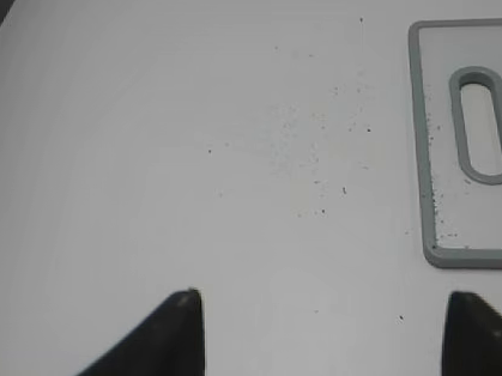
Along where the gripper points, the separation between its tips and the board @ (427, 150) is 11.8 in.
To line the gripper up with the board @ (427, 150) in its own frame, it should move 3.0 in right and 2.2 in down.
